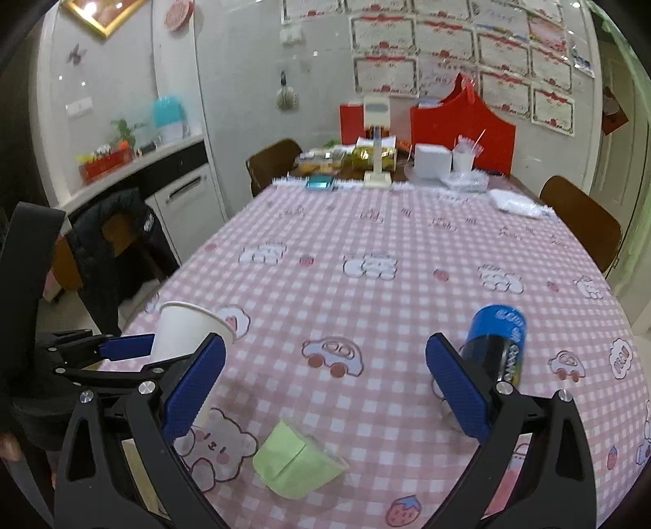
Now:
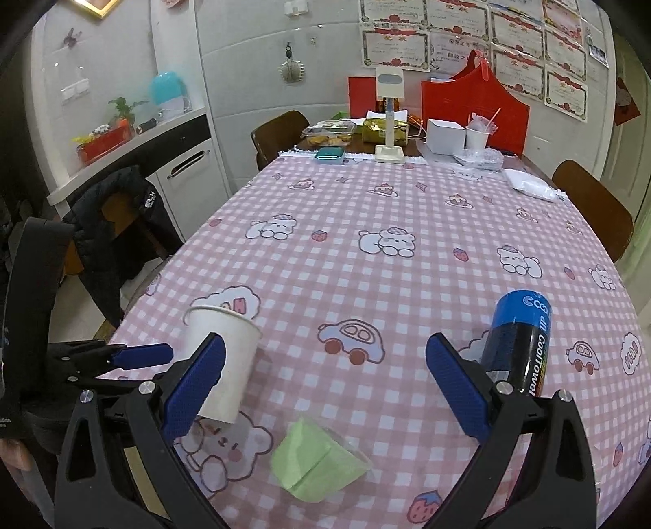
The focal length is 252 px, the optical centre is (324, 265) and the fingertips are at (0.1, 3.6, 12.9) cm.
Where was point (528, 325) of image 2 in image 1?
[502, 338]
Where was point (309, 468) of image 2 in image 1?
[291, 464]
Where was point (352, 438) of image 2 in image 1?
[331, 444]
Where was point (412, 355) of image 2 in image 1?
[390, 369]
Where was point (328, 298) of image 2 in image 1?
[312, 318]
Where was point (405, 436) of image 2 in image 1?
[382, 443]
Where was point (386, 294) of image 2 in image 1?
[367, 313]
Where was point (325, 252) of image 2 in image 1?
[311, 276]
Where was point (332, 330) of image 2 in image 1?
[315, 346]
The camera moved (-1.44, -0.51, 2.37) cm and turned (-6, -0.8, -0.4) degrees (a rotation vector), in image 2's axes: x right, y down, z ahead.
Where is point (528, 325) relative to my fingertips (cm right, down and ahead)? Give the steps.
Same point in image 1: (502, 338)
Lens distortion: too large to triangulate
Depth by eye: about 15.0 cm
Right of the camera: about 16.6 cm
Down from the camera: about 4.9 cm
Offset = (right, down, depth) - fingertips = (16.6, 4.9, 15.0) - (0.1, 3.6, 12.9) = (16.5, 1.3, 2.1) cm
Between the fingers? no
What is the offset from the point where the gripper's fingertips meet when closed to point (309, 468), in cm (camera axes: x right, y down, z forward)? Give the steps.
Same point in image 1: (291, 464)
Lens distortion: significant, but it mostly cancels in the depth
Without the rotation = (291, 464) rotated by (6, 0.8, 0.4) degrees = (296, 424)
Disparity in y = 424 - 468 = -44 px
Pixels from centre = 424 - 265 = 159 px
Depth = (focal length * move down - pixels from centre * move ahead) / disparity = (252 * (-0.51) - 159 * 2.37) / (-44) = (-128.52 - 376.83) / (-44) = -505.35 / (-44) = 11.5 cm
Right of the camera: about -0.9 cm
Down from the camera: about 12.3 cm
Offset = (right, down, depth) - fingertips = (-0.9, 12.3, 11.5) - (0.1, 3.6, 12.9) = (-1.0, 8.7, -1.4) cm
Between the fingers? no
